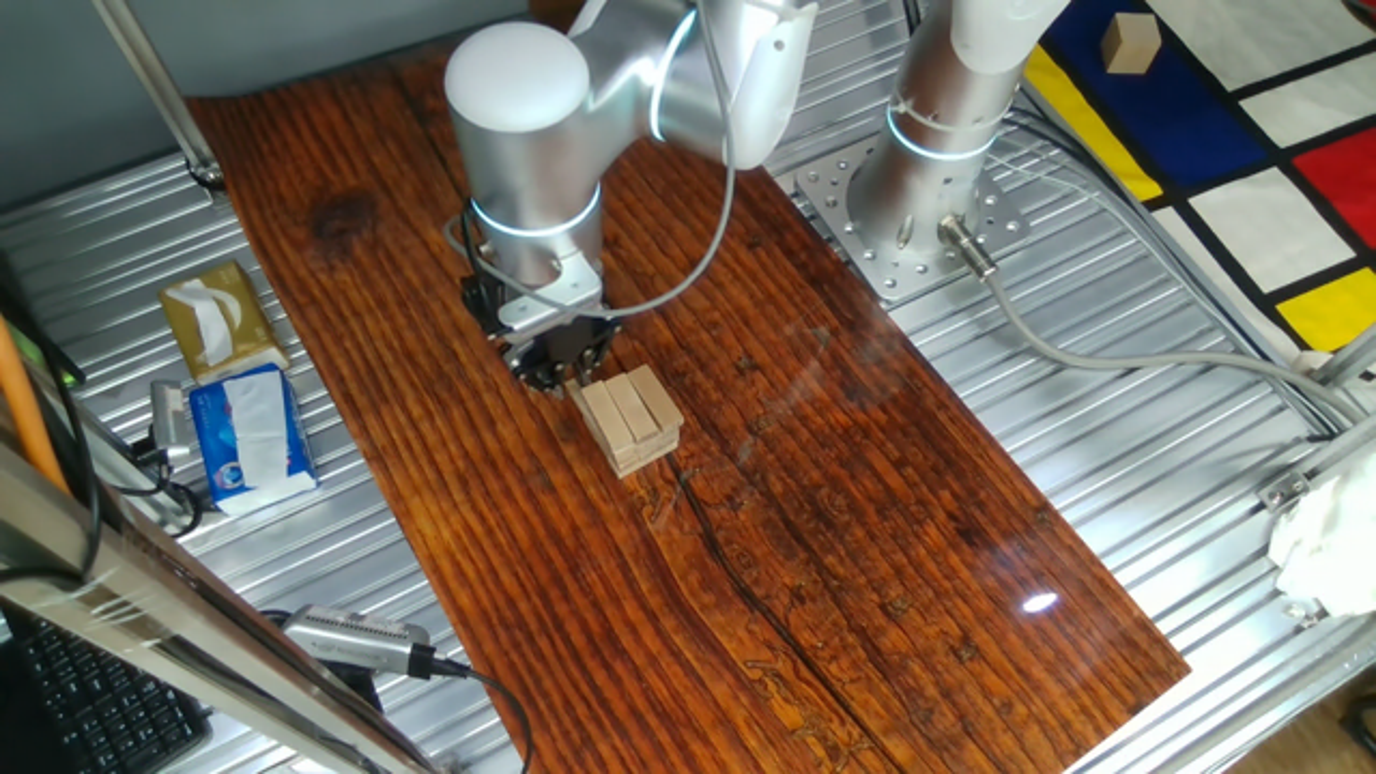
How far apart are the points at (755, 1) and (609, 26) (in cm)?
10.4
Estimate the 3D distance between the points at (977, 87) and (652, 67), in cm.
42.8
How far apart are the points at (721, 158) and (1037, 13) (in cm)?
38.2
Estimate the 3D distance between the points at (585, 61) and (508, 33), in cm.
5.3
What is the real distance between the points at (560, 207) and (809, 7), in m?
0.226
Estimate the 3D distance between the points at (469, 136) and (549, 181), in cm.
6.3
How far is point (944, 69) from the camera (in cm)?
98.2
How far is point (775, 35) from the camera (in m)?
0.686
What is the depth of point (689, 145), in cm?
74.3
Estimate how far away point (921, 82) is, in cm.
101.7
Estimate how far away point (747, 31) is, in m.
0.686
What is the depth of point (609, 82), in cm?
68.1
